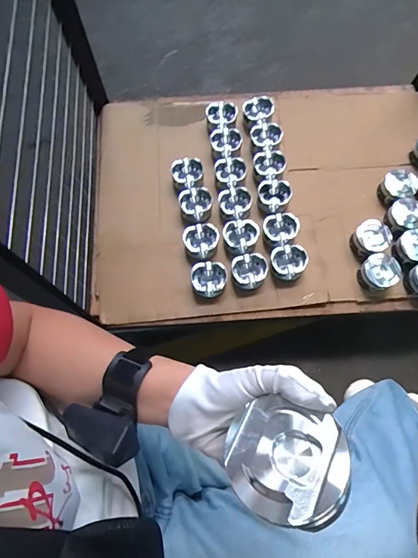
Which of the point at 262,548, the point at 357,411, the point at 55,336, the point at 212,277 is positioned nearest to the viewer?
the point at 55,336

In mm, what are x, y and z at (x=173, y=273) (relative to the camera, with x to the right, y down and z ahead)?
(-90, -14, 948)

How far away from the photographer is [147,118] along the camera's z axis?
1115 millimetres

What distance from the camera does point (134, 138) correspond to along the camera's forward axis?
3.664 feet

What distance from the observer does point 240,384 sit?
0.951ft

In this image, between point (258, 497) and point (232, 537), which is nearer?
point (258, 497)

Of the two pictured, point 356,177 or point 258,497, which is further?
point 356,177

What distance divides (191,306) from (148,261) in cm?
16.4

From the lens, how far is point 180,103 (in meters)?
1.12

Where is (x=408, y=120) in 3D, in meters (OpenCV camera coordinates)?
(0.588, -0.466, 1.095)

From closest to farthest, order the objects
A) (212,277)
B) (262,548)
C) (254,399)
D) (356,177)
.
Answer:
(254,399)
(262,548)
(212,277)
(356,177)

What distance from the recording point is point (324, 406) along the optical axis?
0.842 feet

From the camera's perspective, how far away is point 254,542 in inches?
16.59

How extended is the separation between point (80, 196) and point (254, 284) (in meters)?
0.47

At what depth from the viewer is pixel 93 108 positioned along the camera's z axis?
1.10 metres

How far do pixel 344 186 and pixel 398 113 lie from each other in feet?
1.02

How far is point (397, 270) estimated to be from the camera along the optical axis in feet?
2.90

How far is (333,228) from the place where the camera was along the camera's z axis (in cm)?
98.6

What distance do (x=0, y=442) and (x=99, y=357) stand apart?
0.15 metres

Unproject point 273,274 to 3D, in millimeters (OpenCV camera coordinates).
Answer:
(160, -10, 918)

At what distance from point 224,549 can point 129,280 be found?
0.64 metres

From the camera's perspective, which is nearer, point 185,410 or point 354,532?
point 185,410

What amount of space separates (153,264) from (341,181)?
1.873 feet
